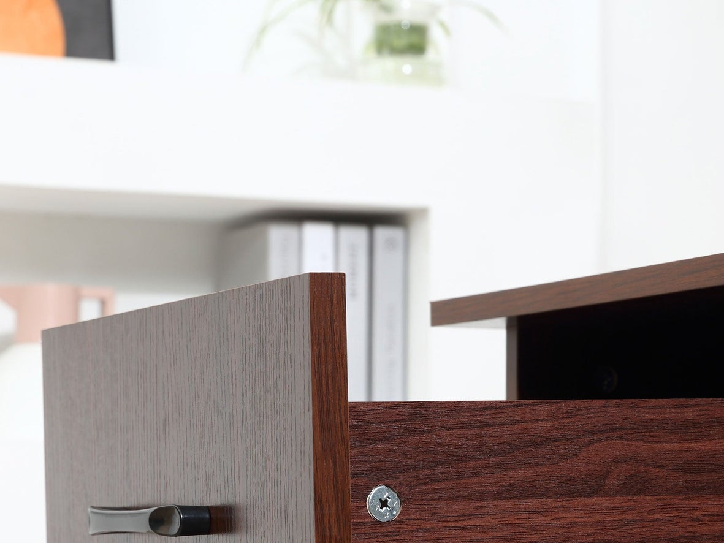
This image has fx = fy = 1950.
1. When you look at this picture and think about how far things are from the camera, which would you say is nearer, pixel (127, 542) or the book spine located at (355, 304)?
pixel (127, 542)
2. What's the camera depth reading for pixel (55, 12)?
1.73 m
3. How far is pixel (32, 393) to the book spine located at (355, 304)?
0.31 m
4. please estimate depth for pixel (32, 393)
1.73 m
5. the camera and pixel (525, 414) more than 0.6 m apart?
yep
6. How far are pixel (55, 12) and pixel (525, 414) from each other?
1.01 m
